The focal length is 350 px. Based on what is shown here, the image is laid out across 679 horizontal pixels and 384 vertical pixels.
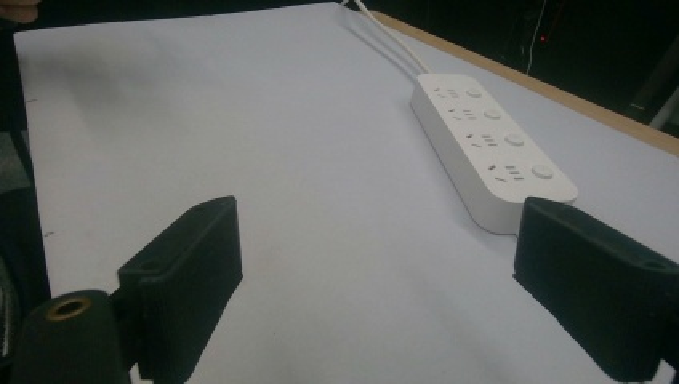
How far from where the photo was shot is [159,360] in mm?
63

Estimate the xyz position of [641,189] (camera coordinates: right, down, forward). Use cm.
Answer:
(26.7, -0.2, 30.5)

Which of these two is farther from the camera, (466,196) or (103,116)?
(103,116)

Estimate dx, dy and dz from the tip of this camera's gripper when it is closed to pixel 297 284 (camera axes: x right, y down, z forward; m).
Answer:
(-0.033, 0.047, 0.091)

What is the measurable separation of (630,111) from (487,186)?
1781mm

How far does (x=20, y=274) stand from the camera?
0.680 ft

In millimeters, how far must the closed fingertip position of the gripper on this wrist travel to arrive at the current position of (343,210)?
140

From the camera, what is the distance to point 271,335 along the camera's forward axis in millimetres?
179

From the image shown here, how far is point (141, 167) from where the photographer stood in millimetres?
267

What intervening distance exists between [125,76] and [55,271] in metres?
0.260

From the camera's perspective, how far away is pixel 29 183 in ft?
0.862

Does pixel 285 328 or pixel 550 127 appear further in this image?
pixel 550 127

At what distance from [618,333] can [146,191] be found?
0.265 m

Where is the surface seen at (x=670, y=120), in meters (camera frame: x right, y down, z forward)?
(1.281, -0.274, 1.339)

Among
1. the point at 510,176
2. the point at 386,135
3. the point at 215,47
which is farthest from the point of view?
the point at 215,47

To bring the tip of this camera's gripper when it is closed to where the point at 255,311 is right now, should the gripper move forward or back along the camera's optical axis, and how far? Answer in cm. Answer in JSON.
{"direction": "forward", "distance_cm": 7.6}

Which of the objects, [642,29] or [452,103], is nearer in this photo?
[452,103]

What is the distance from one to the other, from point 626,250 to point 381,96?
0.343 m

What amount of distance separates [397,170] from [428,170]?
0.088 ft

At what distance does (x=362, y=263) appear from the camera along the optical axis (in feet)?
0.718

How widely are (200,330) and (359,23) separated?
0.615m

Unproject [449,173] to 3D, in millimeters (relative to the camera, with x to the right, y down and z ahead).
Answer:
(92, -15, 291)

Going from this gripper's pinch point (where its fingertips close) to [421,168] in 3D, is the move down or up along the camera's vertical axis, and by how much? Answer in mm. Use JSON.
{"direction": "up", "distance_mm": 26}

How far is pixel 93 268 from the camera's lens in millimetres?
197

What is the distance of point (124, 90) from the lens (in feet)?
1.156

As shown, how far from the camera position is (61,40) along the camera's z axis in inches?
16.83

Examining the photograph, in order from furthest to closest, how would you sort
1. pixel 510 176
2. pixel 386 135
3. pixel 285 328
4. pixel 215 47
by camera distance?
pixel 215 47, pixel 386 135, pixel 510 176, pixel 285 328
